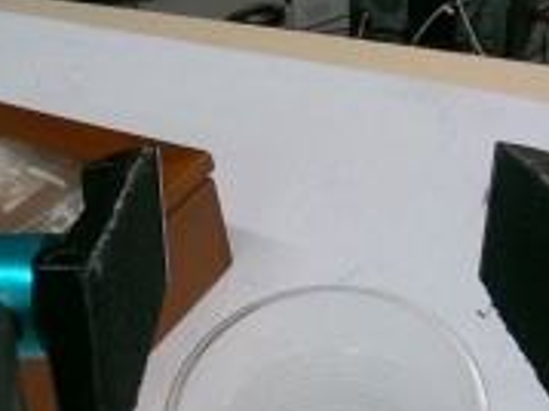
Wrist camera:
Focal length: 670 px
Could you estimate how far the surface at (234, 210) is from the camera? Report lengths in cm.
35.4 centimetres
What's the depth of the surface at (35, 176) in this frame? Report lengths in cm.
31.4 centimetres
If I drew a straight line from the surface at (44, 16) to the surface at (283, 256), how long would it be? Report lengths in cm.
44.4 centimetres
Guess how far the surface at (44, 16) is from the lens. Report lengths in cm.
64.3 centimetres
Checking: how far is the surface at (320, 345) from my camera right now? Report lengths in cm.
17.6 centimetres
